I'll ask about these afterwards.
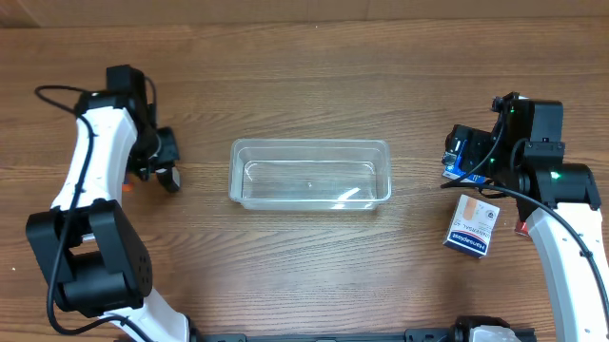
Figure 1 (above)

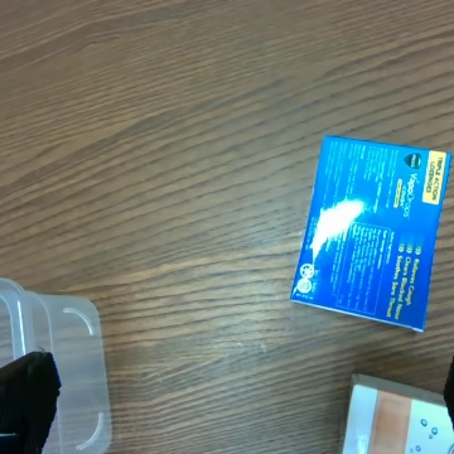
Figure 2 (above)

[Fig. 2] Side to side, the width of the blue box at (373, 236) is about 8 cm.
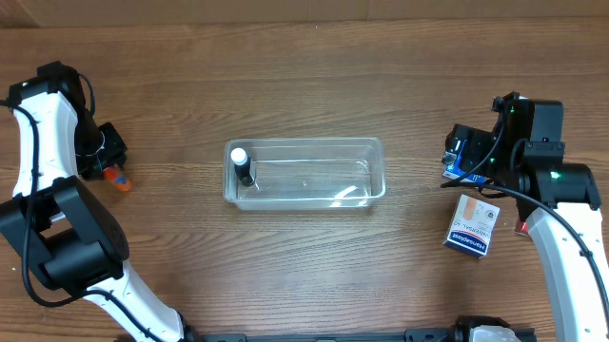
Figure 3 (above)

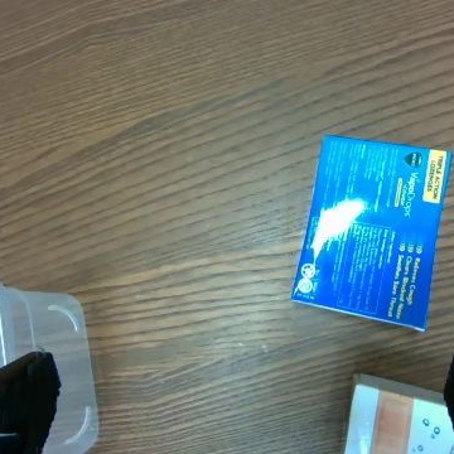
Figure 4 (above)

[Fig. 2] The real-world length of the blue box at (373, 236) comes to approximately 11 cm.
